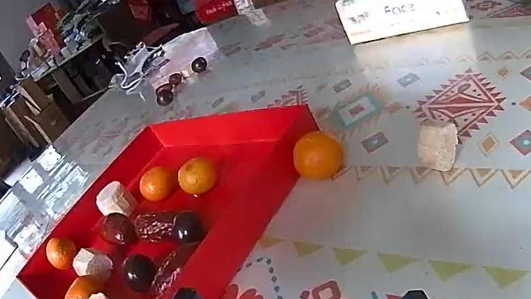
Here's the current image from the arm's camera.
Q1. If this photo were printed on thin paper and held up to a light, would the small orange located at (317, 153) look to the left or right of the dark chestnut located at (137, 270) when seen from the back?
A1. Left

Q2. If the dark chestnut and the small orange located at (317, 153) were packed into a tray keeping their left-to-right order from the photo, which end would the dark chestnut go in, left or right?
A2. Left

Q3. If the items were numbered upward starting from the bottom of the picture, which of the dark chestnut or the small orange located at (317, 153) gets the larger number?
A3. The small orange

